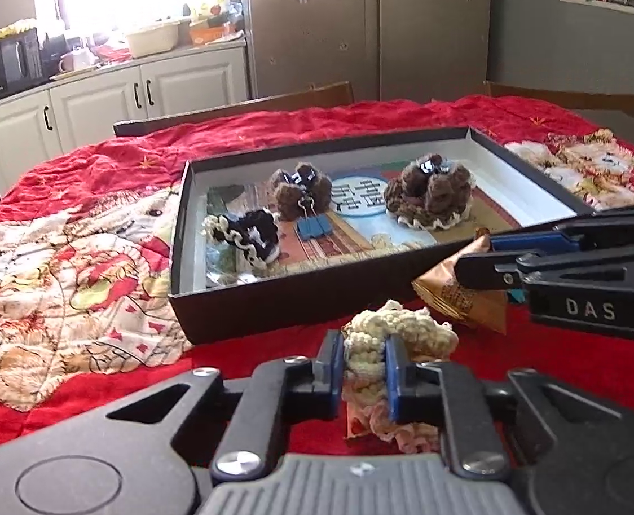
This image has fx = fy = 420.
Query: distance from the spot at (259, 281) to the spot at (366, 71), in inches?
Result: Looks like 53.5 in.
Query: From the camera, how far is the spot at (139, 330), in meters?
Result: 0.268 m or so.
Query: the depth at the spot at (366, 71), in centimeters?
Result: Around 139.9 cm.
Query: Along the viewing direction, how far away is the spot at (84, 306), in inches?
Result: I'd estimate 11.6 in.
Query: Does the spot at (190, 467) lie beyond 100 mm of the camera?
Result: No.
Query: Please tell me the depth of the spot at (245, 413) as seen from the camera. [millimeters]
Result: 79 mm.
